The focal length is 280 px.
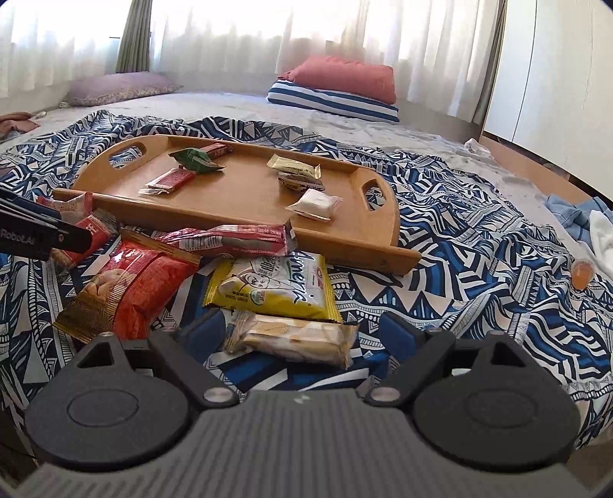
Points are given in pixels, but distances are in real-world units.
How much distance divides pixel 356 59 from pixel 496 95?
852 mm

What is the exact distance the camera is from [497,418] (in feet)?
0.133

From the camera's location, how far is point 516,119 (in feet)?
3.218

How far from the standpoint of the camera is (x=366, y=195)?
1.174 feet

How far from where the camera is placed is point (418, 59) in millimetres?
1334

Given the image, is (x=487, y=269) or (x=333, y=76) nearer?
(x=487, y=269)

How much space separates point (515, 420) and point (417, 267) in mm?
227

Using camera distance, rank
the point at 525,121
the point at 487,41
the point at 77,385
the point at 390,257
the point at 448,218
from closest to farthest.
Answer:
the point at 77,385
the point at 390,257
the point at 448,218
the point at 525,121
the point at 487,41

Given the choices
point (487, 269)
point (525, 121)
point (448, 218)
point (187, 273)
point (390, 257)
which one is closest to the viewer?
point (187, 273)

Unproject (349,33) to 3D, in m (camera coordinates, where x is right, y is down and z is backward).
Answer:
(0.278, -1.244, -1.342)

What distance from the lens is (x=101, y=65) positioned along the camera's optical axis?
1.133 metres

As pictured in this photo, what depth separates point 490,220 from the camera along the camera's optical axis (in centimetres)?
40.7

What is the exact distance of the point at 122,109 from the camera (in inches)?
32.76

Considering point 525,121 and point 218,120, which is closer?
point 218,120

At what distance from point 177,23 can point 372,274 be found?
1.988 metres

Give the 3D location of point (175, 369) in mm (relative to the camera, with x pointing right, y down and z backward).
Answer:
(-33, 32, -64)

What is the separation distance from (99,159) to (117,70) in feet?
5.360

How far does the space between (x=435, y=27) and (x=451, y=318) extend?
1.851 meters

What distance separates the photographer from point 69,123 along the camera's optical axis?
0.636 m

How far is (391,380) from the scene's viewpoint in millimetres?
62

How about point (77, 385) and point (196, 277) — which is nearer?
point (77, 385)

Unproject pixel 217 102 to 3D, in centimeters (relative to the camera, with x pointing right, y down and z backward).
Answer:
(-36.5, -60.7, -107.7)

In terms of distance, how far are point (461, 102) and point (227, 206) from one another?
5.840ft
